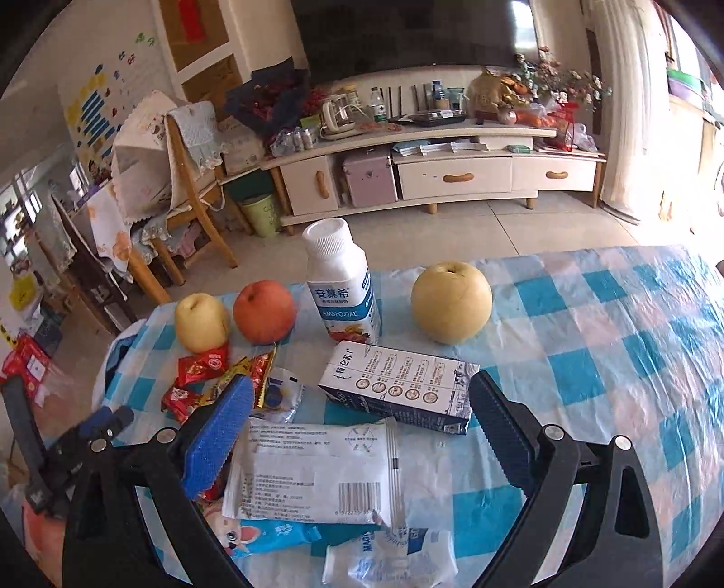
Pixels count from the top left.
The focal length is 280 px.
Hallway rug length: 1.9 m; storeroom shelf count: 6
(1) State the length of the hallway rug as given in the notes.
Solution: 1.9 m
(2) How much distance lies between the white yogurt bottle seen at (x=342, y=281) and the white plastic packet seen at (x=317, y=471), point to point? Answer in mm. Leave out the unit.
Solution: 152
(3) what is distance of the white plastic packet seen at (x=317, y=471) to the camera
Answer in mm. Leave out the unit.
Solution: 180
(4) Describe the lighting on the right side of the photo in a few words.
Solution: Bright, washed out near the window
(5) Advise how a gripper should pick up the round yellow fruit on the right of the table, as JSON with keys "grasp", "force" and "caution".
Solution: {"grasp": "close the fingers around opposite sides at its widest part", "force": "gentle but firm", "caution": "avoid bruising the skin or letting it roll"}
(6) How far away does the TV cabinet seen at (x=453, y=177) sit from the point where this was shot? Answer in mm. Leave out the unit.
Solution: 1142
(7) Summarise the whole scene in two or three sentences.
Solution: A robot gripper reaches over a table with a blue and white checked cover, which holds fruit, a bottle, a carton and various packets. Behind it is a tiled room with a long white cabinet under a large dark screen. A wooden chair draped with cloth stands on the left.
